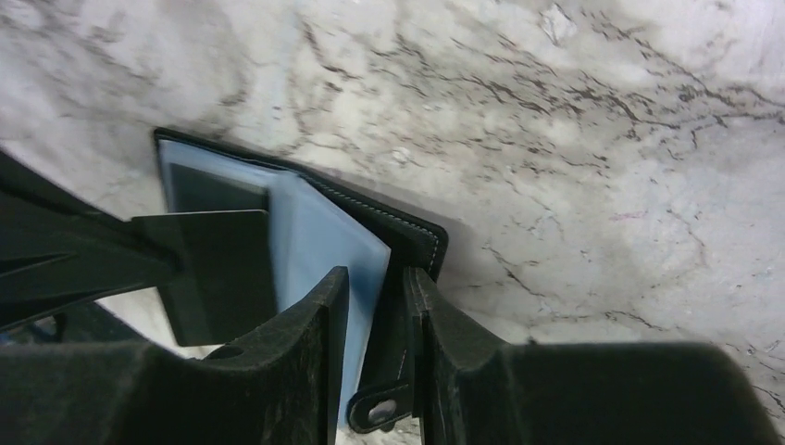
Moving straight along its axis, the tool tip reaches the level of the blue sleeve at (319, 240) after 2.2 centimetres.
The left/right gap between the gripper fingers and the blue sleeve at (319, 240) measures 2.5 centimetres to the left.
